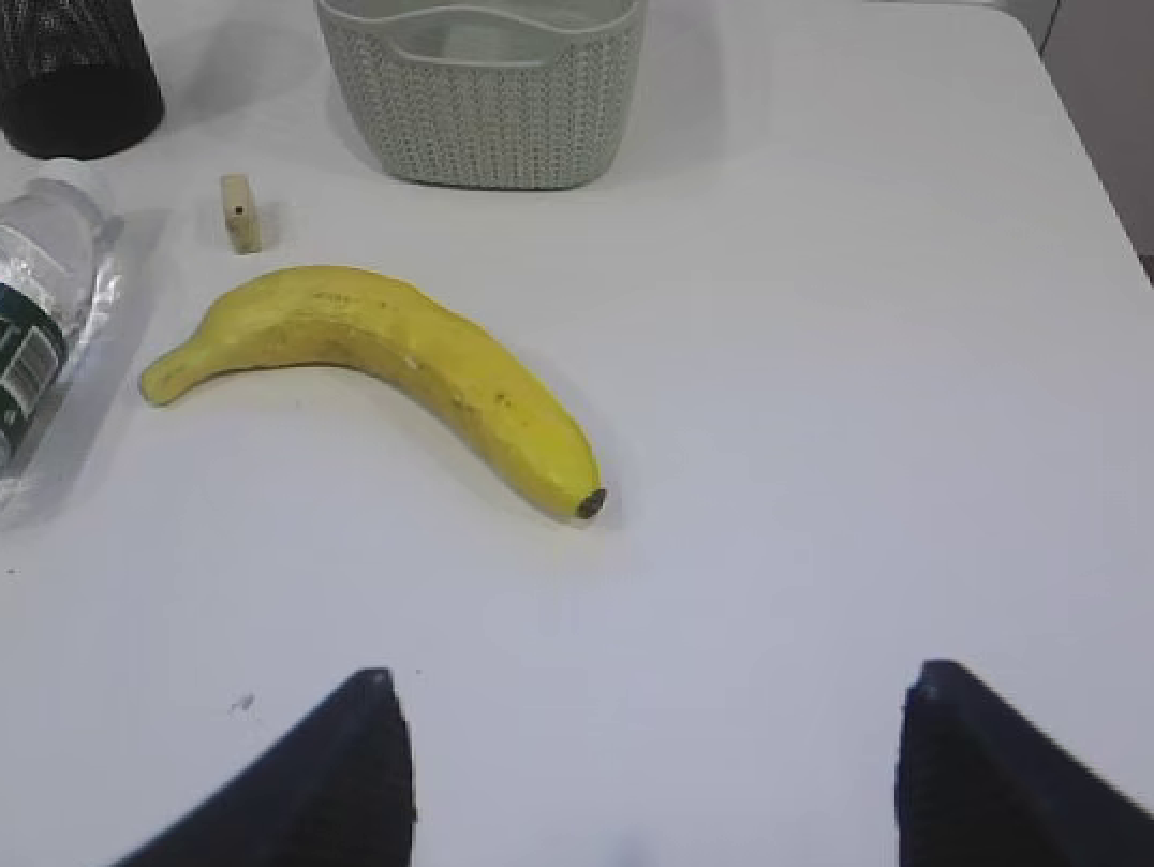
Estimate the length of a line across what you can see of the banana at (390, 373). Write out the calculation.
True span ≈ 16.2 cm
Edges: (203, 322), (577, 425)
Span in pixels = sqrt((577 - 203)^2 + (425 - 322)^2) = 388 px
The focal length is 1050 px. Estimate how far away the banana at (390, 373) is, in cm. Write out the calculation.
Depth = focal length * true span / span in pixels = 1050 * 16.2 / 388 = 43.8 cm
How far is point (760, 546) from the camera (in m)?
0.402
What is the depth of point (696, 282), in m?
0.497
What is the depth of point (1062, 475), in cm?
43.2
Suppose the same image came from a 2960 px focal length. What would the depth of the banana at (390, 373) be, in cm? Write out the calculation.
Depth = focal length * true span / span in pixels = 2960 * 16.2 / 388 = 123.6 cm
